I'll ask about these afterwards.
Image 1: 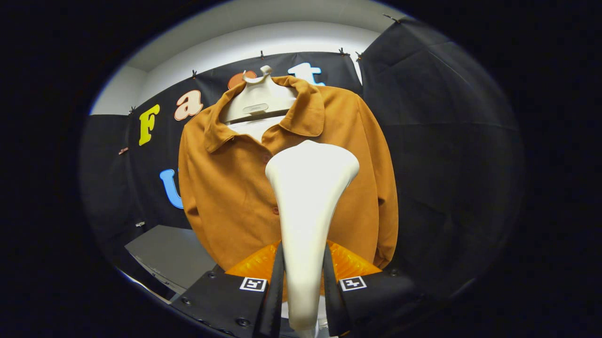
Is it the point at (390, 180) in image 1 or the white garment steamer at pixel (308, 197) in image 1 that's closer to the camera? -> The white garment steamer at pixel (308, 197) in image 1.
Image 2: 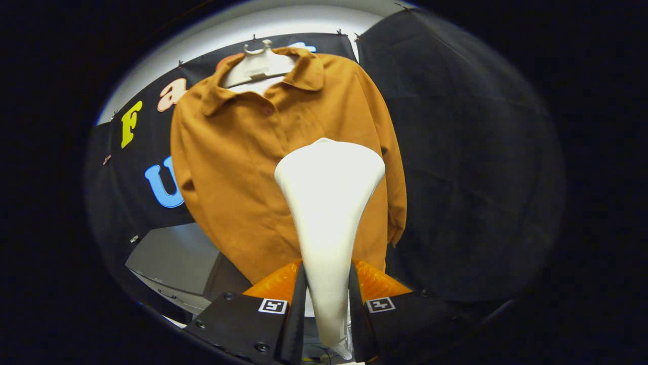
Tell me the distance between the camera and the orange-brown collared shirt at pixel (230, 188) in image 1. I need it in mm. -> Approximately 257mm.
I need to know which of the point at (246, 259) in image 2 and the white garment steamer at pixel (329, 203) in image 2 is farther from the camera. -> The point at (246, 259) in image 2.
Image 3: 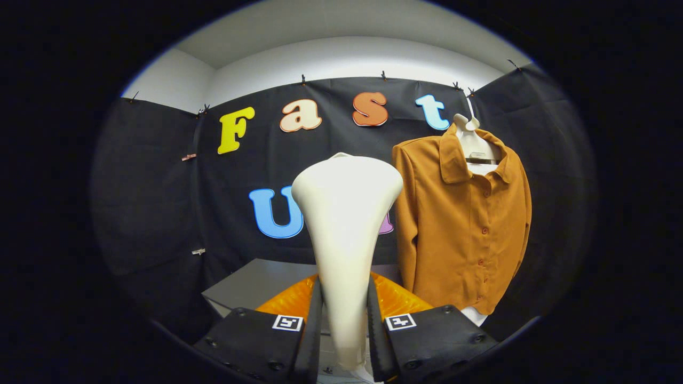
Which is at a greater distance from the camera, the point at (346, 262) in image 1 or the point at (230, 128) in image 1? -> The point at (230, 128) in image 1.
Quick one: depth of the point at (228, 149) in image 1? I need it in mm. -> Approximately 246mm.
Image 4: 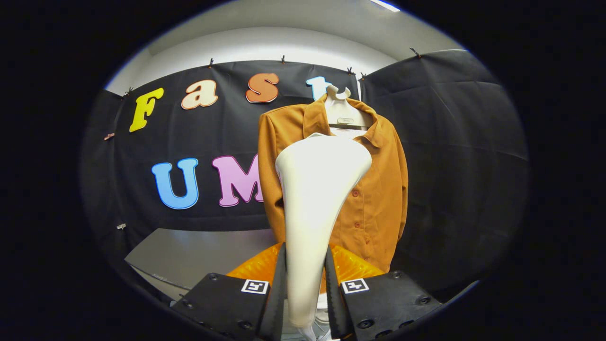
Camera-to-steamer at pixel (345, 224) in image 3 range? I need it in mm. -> Approximately 118mm.
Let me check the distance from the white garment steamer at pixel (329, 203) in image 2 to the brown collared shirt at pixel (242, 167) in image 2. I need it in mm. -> Approximately 196mm.
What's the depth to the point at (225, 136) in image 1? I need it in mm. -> Approximately 225mm.
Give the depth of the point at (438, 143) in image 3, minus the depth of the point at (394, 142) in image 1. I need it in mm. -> -365mm.
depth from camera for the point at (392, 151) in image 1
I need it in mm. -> Approximately 741mm.
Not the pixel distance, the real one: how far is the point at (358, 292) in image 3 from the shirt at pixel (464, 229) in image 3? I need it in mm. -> Approximately 340mm.
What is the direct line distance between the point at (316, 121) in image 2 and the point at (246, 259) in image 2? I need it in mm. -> Approximately 326mm.
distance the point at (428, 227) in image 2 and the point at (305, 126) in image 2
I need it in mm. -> Approximately 787mm.
